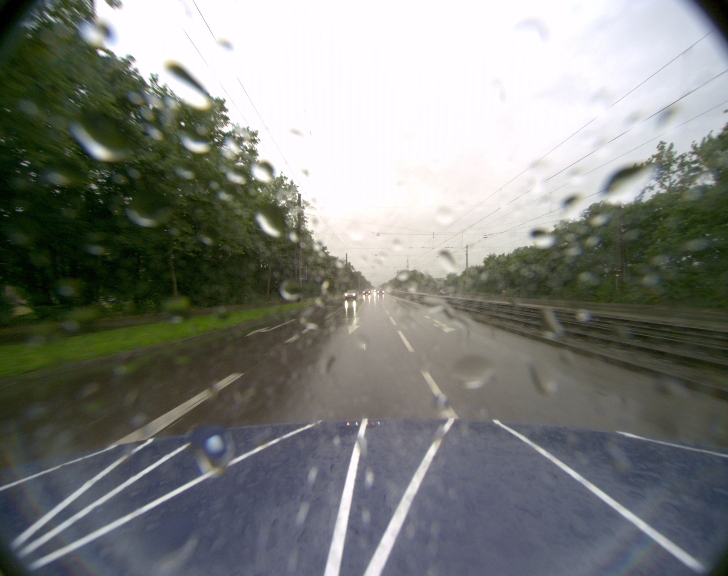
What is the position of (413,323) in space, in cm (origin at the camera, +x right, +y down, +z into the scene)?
(222, 152, 1190)

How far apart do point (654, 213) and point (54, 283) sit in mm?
53666

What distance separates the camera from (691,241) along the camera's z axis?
65.2 ft

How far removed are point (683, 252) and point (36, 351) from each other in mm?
38262

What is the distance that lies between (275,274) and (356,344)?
108 ft

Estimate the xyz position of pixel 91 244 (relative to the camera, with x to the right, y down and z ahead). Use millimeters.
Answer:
(-13235, -2244, 12337)

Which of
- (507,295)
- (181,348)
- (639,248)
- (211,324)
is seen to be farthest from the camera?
(507,295)

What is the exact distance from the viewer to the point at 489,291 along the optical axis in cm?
5058

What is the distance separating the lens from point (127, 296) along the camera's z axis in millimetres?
15252

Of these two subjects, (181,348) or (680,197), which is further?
(680,197)

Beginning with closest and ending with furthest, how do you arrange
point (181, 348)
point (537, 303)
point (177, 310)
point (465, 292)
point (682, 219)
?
point (181, 348), point (177, 310), point (682, 219), point (537, 303), point (465, 292)

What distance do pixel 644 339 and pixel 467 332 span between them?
4.80 m

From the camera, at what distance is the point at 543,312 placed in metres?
15.5

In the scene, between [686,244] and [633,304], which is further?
[633,304]

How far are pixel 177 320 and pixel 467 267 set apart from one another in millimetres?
68262

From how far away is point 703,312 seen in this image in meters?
17.1

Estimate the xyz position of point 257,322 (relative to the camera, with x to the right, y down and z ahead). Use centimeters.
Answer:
(-563, 165, 1327)

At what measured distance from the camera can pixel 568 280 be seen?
32.8 m

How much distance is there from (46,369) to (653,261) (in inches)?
1692

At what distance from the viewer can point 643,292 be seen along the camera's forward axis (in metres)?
24.3

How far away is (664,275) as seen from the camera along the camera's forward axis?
882 inches

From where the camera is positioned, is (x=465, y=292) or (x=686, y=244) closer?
(x=686, y=244)

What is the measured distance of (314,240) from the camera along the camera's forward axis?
30.6 metres
